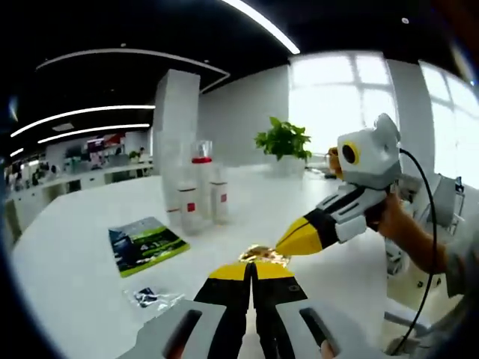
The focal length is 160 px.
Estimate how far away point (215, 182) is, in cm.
29.4
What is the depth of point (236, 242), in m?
0.24
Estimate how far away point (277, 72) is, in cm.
217.6
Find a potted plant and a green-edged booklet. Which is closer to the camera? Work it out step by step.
Potted plant: pixel (285, 141), depth ≈ 90.2 cm
Green-edged booklet: pixel (142, 243), depth ≈ 21.0 cm
Comparison: 21.0 < 90.2
Answer: green-edged booklet
